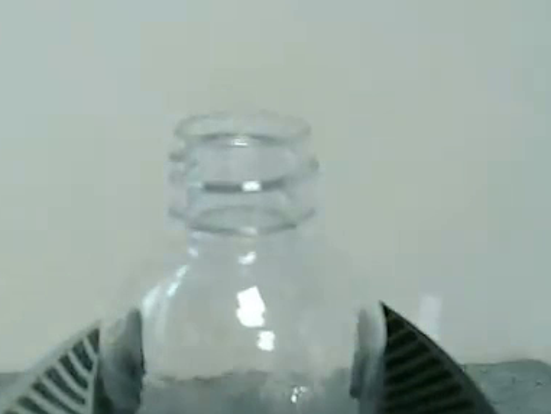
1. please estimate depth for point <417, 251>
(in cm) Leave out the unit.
59.6
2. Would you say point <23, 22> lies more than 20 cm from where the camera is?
Yep
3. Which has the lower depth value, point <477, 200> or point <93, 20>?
point <93, 20>
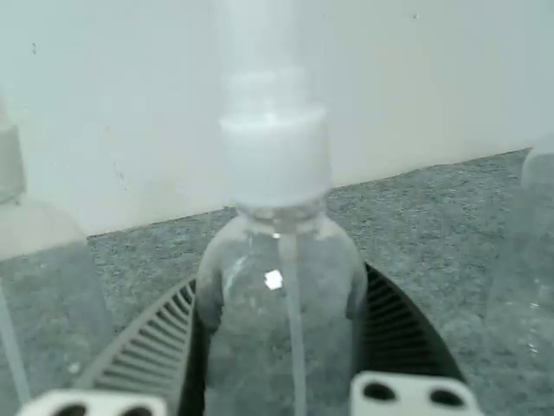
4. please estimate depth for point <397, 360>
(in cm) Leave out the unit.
8.1
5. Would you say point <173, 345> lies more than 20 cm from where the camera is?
Nope
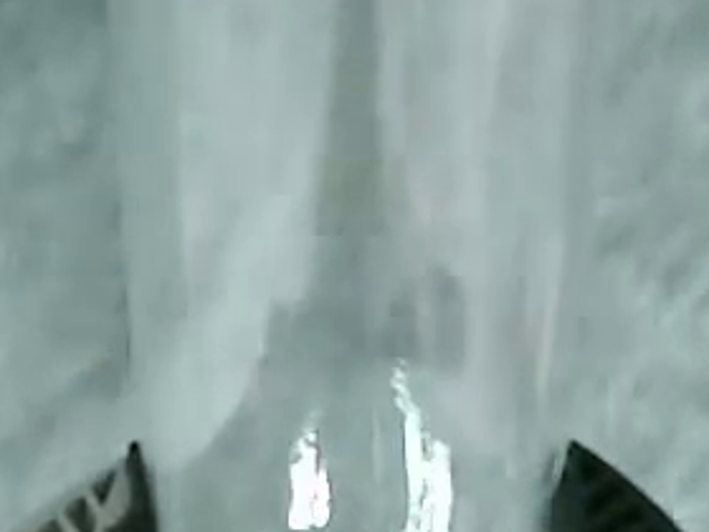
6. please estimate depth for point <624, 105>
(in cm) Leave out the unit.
12.6
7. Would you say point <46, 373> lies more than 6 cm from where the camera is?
Yep
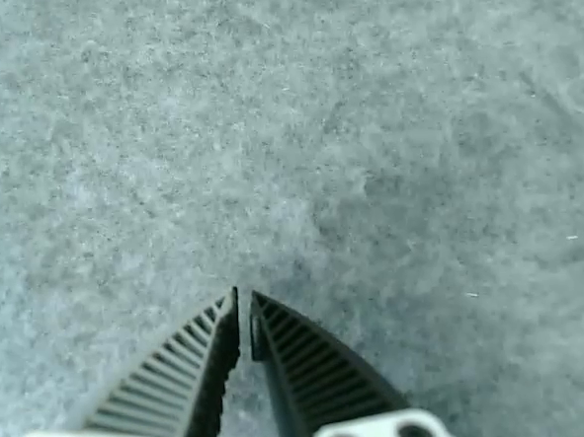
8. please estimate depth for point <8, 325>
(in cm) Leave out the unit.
14.9
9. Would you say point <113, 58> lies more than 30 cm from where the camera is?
Nope
